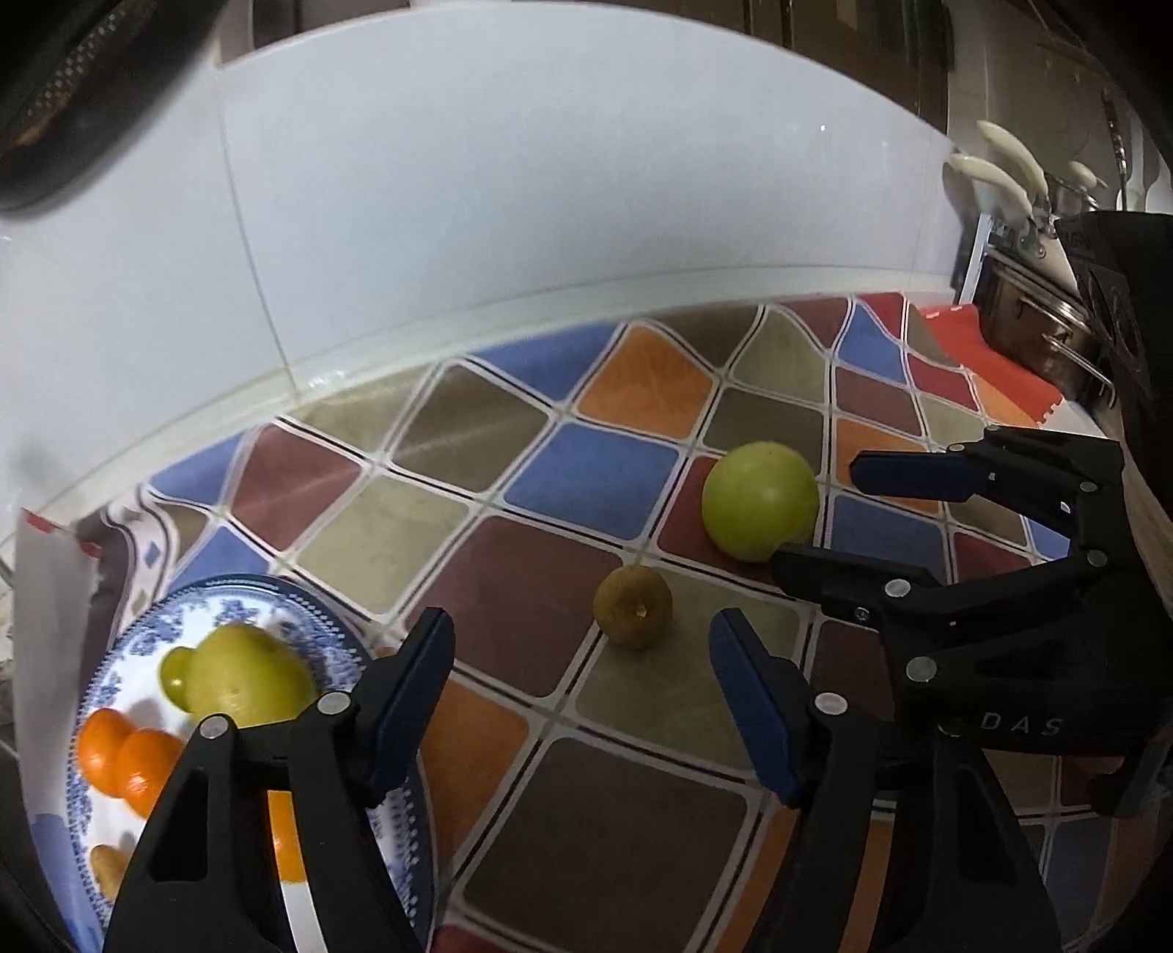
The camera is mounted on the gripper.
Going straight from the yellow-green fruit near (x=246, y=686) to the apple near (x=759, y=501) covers 187 mm.
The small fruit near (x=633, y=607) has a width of 27 mm.
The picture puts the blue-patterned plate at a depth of 143 mm.
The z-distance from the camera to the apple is 160 mm.
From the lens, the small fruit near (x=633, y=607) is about 145 mm away.
